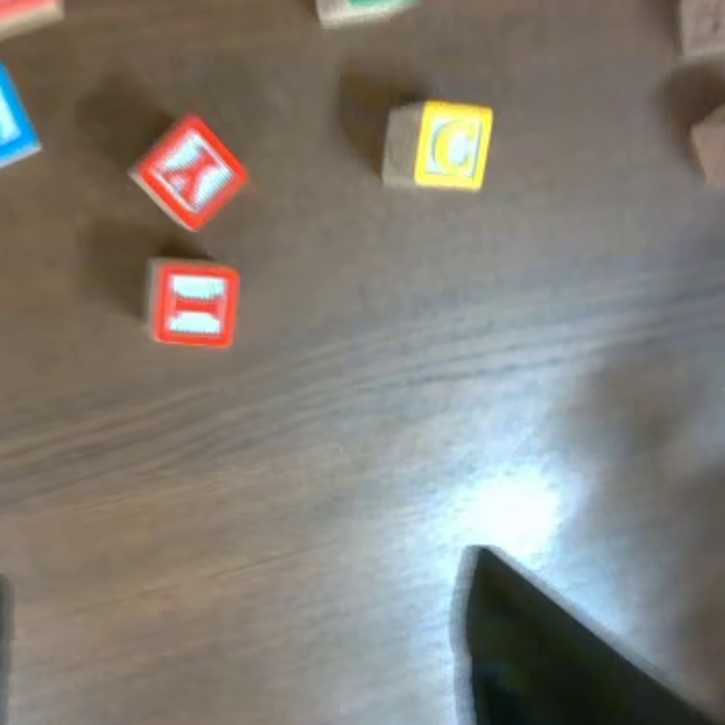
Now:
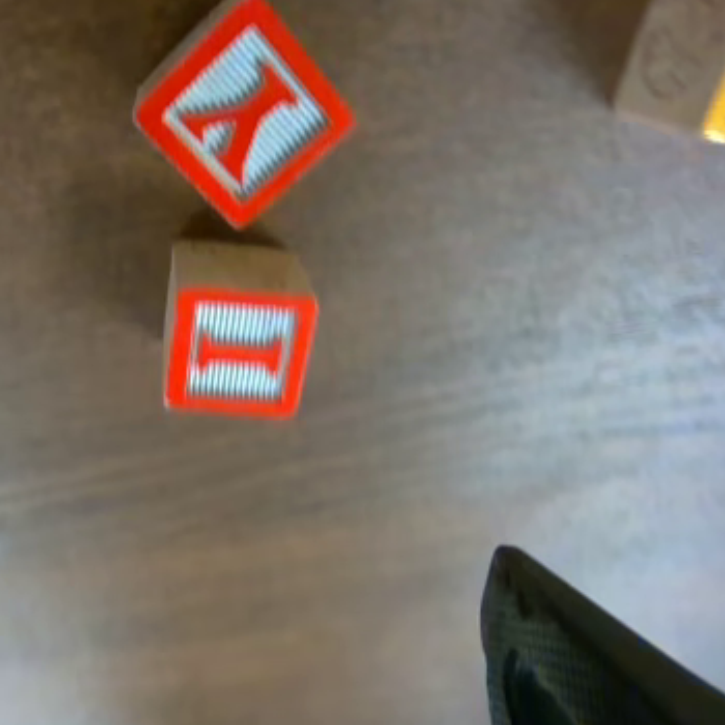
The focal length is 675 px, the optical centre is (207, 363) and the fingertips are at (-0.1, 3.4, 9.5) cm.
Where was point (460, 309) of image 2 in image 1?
[320, 297]
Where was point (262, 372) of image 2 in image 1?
[210, 318]
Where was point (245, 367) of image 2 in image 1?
[200, 314]
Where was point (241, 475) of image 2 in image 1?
[196, 420]
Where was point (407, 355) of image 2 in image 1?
[294, 327]
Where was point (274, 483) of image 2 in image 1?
[219, 426]
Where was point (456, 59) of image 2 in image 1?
[297, 156]
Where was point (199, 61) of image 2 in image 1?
[167, 147]
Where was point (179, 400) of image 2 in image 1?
[163, 338]
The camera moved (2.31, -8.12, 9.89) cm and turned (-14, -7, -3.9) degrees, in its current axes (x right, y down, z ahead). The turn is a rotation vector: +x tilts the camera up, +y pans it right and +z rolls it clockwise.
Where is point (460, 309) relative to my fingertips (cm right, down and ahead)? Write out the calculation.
Match in image 1: (320, 297)
Lens distortion: small
Without the rotation = (320, 297) rotated by (14, 7, 3.9) degrees = (427, 130)
Parallax in y = 130 - 309 = -179 px
Pixels from centre = 130 - 363 = -233 px
Depth = (focal length * move down - pixels from centre * move ahead) / parallax = (675 * (-8.12) - (-233) * 9.89) / (-179) = (-5481 - (-2304.37)) / (-179) = -3176.63 / (-179) = 17.7 cm
Right of the camera = (x - centre x) * depth / focal length = (460 - 207) * 17.7 / 675 = 6.6 cm
Down from the camera = (y - centre y) * depth / focal length = (309 - 363) * 17.7 / 675 = -1.4 cm
From the fingertips = (right, down, depth) - fingertips = (6.6, -1.4, 17.7) - (-0.1, 3.4, 9.5) = (6.7, -4.8, 8.2) cm
Between the fingers? no
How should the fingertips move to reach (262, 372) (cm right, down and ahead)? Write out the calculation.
Match in image 1: (210, 318)
Lens distortion: small
Without the rotation = (210, 318) rotated by (14, 7, 3.9) degrees = (305, 148)
Parallax in y = 148 - 372 = -224 px
Pixels from centre = 148 - 363 = -215 px
Depth = (focal length * move down - pixels from centre * move ahead) / parallax = (675 * (-8.12) - (-215) * 9.89) / (-224) = (-5481 - (-2126.35)) / (-224) = -3354.65 / (-224) = 15.0 cm
Right of the camera = (x - centre x) * depth / focal length = (262 - 207) * 15.0 / 675 = 1.2 cm
Down from the camera = (y - centre y) * depth / focal length = (372 - 363) * 15.0 / 675 = 0.2 cm
From the fingertips = (right, down, depth) - fingertips = (1.2, 0.2, 15.0) - (-0.1, 3.4, 9.5) = (1.3, -3.2, 5.5) cm
Between the fingers? no
